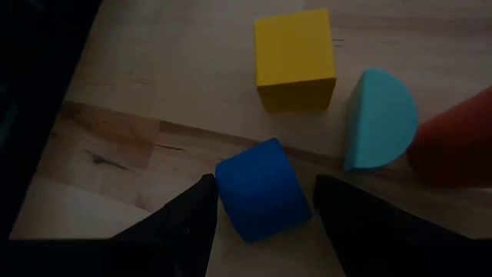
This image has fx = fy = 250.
wrist-cam fingertip alignment to the yellow cube @ (x=296, y=56)	0.7 centimetres right and 5.4 centimetres up
lateral move to align with the orange block @ (x=455, y=142)	5.0 centimetres right
end-effector offset to the light blue half-round block @ (x=378, y=116)	3.2 centimetres right, 3.6 centimetres up and 1.9 centimetres back
Camera frame vertical offset sign from the gripper's centerline for the orange block @ (x=455, y=142)	Up
